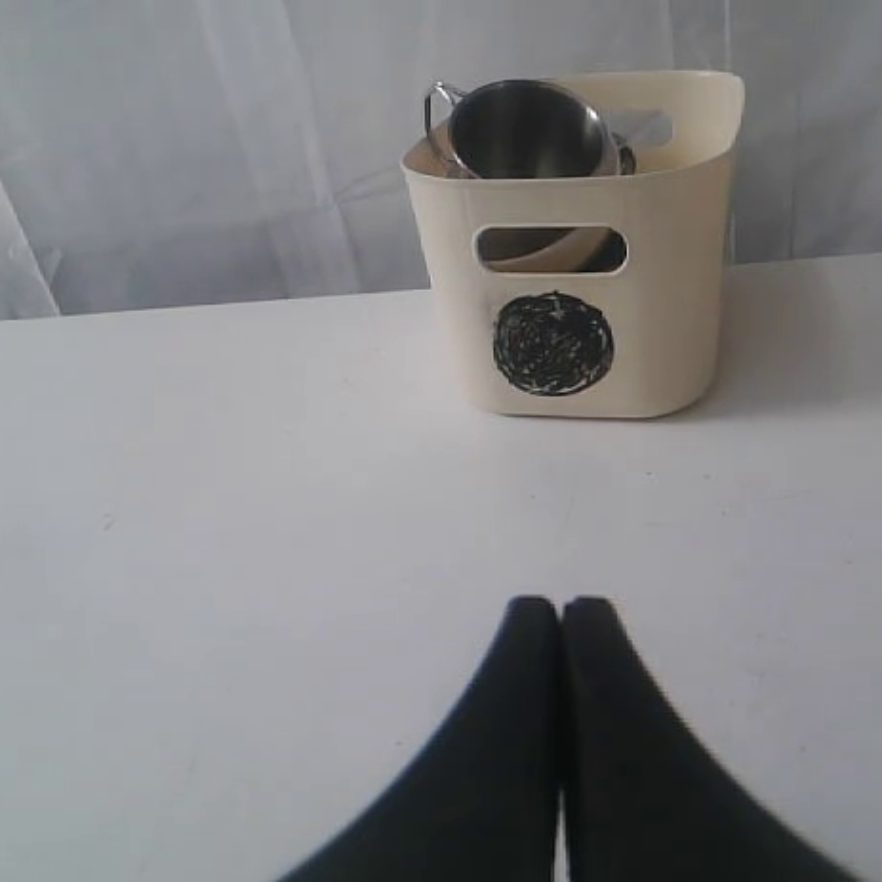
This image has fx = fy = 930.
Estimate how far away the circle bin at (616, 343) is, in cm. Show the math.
Physical size ≈ 15.7 cm
Edges: (421, 243), (722, 243)
Apparent size = 722 − 421 = 301 px
Distance = focal length × physical size / apparent size = 930 × 15.7 / 301 = 48.5 cm
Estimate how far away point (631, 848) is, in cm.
6.6
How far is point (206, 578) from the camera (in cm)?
43.9
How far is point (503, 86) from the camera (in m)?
0.499
